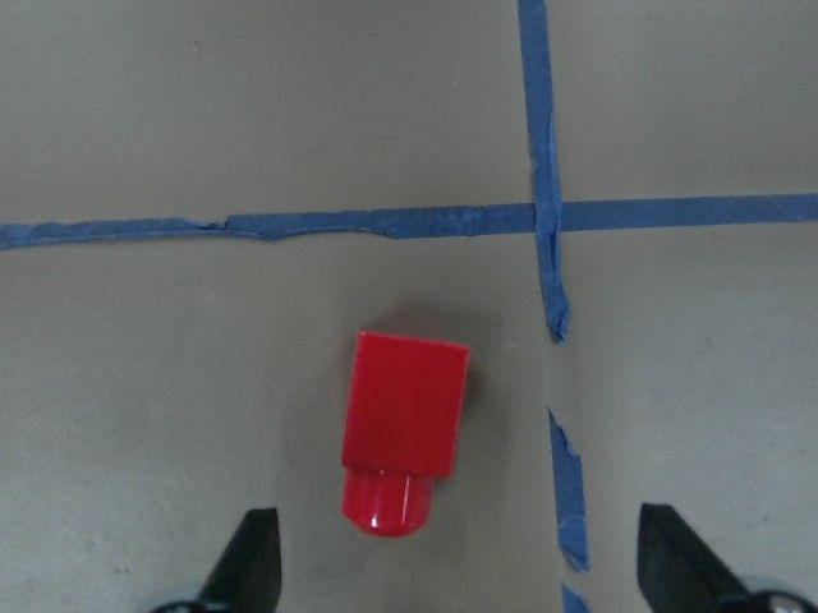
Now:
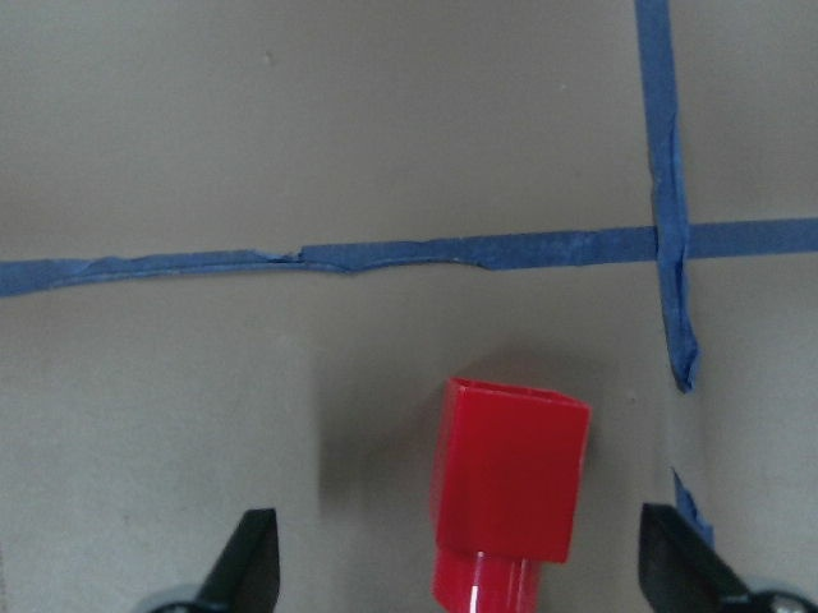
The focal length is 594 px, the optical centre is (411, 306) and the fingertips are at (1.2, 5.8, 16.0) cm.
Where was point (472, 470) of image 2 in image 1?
[373, 402]
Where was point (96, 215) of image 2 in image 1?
[38, 184]
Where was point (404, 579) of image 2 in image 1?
[320, 505]
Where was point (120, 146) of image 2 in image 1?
[60, 121]
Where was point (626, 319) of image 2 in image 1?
[509, 282]
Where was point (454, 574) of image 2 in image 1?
[359, 489]
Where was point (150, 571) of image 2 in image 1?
[90, 505]
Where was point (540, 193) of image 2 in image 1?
[437, 173]
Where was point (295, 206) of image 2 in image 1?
[221, 179]
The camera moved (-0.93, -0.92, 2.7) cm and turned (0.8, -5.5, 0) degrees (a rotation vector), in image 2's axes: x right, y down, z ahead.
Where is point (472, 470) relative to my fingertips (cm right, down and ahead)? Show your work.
Same point in image 1: (373, 402)
Lens distortion: small
Corrected for the turn = (373, 402) rotated by (-0.8, 5.5, 0) degrees = (430, 410)
Shift in y = 410 - 470 = -60 px
Pixels from centre = 410 - 306 = 104 px
Depth = (focal length · move down - pixels from centre · move ahead) / shift = (594 · (-0.92) - 104 · 2.7) / (-60) = (-546.48 - 280.8) / (-60) = -827.28 / (-60) = 13.8 cm
Right of the camera = (x - centre x) · depth / focal length = (472 - 411) · 13.8 / 594 = 1.4 cm
Down from the camera = (y - centre y) · depth / focal length = (470 - 306) · 13.8 / 594 = 3.8 cm
From the fingertips = (right, down, depth) - fingertips = (1.4, 3.8, 13.8) - (1.2, 5.8, 16.0) = (0.2, -2.0, -2.2) cm
If I closed now, would that point be between the fingertips? no
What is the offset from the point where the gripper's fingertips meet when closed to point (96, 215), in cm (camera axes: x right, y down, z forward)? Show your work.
Same point in image 1: (38, 184)
Lens distortion: small, but there's too little parallax to triangulate reliably
Depth ≈ 16.6 cm
Right of the camera = (x - centre x) · depth / focal length = (96 - 411) · 16.6 / 594 = -8.8 cm
Down from the camera = (y - centre y) · depth / focal length = (215 - 306) · 16.6 / 594 = -2.5 cm
From the fingertips = (right, down, depth) - fingertips = (-8.8, -2.5, 16.6) - (1.2, 5.8, 16.0) = (-10.0, -8.3, 0.6) cm
If I closed now, would that point be between the fingertips? no
